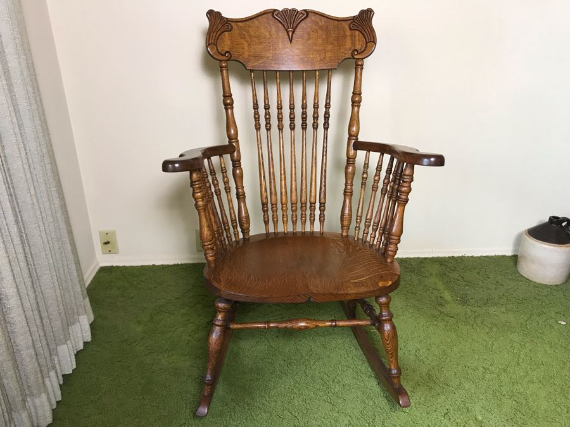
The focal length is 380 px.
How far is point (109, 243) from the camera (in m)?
1.893
